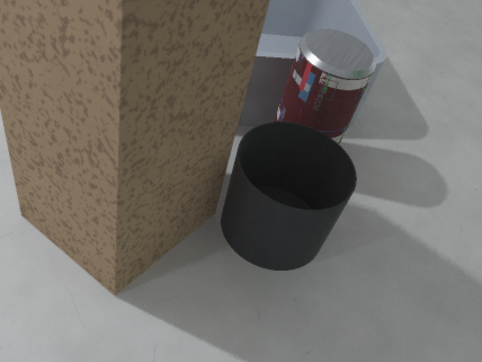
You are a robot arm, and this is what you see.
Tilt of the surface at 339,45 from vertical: 90 deg
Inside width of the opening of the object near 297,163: 3.6 in
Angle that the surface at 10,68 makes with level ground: 90 deg
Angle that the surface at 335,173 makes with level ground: 89 deg
